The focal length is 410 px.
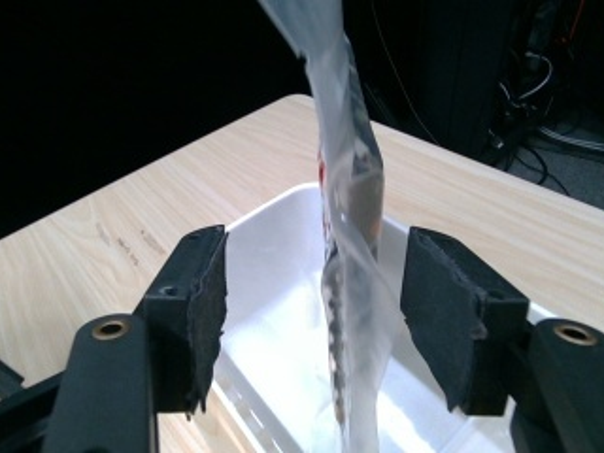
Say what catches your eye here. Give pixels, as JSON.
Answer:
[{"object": "bag", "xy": [348, 189]}]

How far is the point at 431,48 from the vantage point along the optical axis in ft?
4.167

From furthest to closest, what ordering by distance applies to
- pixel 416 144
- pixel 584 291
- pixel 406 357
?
pixel 416 144 → pixel 584 291 → pixel 406 357

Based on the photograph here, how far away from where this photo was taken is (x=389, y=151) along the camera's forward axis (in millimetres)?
484

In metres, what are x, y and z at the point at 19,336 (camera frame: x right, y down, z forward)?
(-0.244, 0.096, 0.338)

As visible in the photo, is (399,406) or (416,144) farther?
(416,144)

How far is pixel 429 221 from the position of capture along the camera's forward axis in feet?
1.290

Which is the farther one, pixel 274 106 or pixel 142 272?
pixel 274 106

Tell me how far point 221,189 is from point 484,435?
0.336m

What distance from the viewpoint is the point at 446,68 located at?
1.276 metres

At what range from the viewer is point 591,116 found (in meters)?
1.514

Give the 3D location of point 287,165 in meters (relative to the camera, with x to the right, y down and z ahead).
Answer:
(-0.017, -0.072, 0.485)

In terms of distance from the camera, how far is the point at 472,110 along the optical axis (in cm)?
129.2

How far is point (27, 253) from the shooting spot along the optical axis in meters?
0.417

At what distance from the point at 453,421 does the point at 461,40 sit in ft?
3.957

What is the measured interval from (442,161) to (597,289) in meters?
0.196

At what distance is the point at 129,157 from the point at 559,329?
3.020 ft

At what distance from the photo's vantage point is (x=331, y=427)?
10.29 inches
